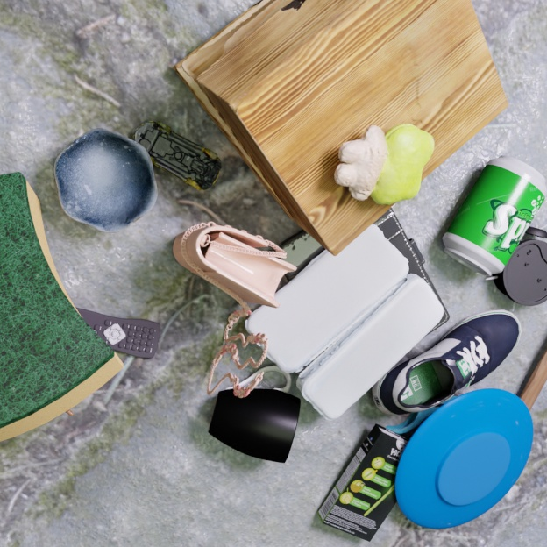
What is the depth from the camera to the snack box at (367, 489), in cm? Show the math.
Opposite edges: (401, 435), (341, 531)
True span across the view: about 15.1 cm
Apparent span = sqrt((401 - 341)^2 + (531 - 435)^2) = 113 px
Focal length: about 800 px
Depth = focal length * true span / apparent span = 800 * 15.1 / 113 = 106.9 cm
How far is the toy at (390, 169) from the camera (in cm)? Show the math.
Opposite edges: (338, 151), (433, 151)
True span across the view: about 9.9 cm
Apparent span = 433 - 338 = 95 px
Depth = focal length * true span / apparent span = 800 * 9.9 / 95 = 83.4 cm
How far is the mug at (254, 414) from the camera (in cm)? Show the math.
Opposite edges: (273, 365), (249, 456)
True span across the view: about 11.6 cm
Apparent span = sqrt((273 - 249)^2 + (456 - 365)^2) = 94 px
Depth = focal length * true span / apparent span = 800 * 11.6 / 94 = 98.7 cm
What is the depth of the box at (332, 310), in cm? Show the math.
Opposite edges: (282, 371), (410, 259)
True span across the view: about 20.8 cm
Apparent span = sqrt((410 - 282)^2 + (371 - 259)^2) = 170 px
Depth = focal length * true span / apparent span = 800 * 20.8 / 170 = 97.9 cm
